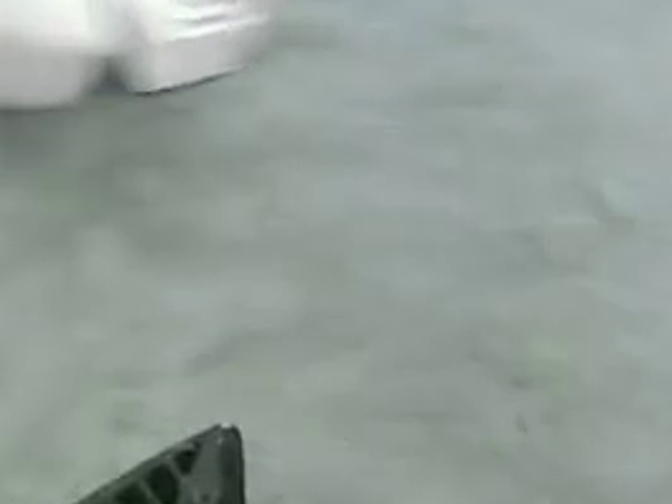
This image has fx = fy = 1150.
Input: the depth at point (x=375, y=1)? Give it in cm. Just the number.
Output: 30.9
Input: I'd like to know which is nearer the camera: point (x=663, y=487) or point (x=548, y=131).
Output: point (x=663, y=487)
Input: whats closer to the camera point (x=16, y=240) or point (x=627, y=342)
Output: point (x=16, y=240)
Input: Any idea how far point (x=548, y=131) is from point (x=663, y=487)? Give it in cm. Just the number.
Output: 10.1
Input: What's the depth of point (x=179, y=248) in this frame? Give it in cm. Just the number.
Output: 23.2
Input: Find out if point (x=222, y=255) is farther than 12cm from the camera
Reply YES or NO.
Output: YES
